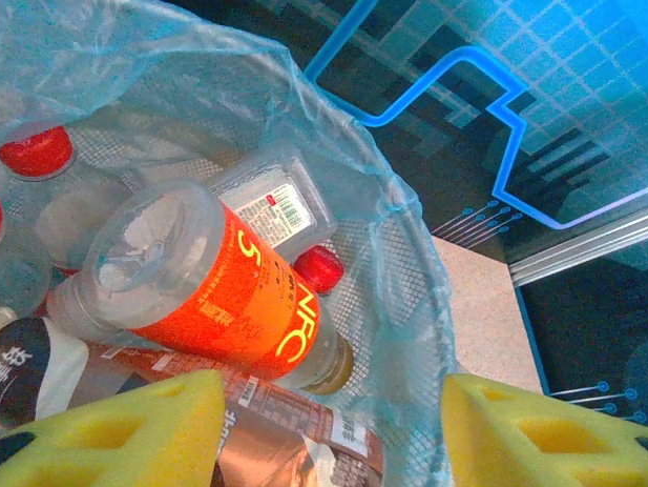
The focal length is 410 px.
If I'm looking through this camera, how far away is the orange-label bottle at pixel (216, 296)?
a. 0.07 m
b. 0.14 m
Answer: b
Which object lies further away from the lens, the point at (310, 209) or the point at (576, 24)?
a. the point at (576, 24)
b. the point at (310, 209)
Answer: a
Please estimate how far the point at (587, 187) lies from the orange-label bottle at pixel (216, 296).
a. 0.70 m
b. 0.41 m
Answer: a
